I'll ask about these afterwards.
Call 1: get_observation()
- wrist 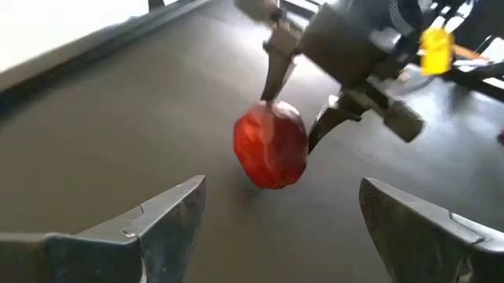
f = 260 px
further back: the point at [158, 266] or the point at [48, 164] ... The point at [48, 164]
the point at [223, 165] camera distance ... 26.1 cm
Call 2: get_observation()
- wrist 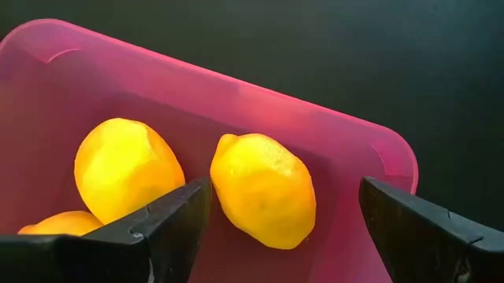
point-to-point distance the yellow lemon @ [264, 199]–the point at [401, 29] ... 18.2 cm
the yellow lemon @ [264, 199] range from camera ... 12.3 cm
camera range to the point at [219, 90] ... 12.6 cm
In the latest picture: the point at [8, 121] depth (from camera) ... 11.5 cm
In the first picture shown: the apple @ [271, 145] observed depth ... 20.9 cm
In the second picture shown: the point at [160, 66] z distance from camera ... 12.1 cm
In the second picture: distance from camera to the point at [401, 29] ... 20.2 cm
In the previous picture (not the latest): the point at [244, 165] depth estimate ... 22.7 cm
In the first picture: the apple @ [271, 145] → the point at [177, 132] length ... 11.6 cm
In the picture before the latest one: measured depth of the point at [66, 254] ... 4.2 cm
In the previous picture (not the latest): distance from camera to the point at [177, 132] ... 27.3 cm
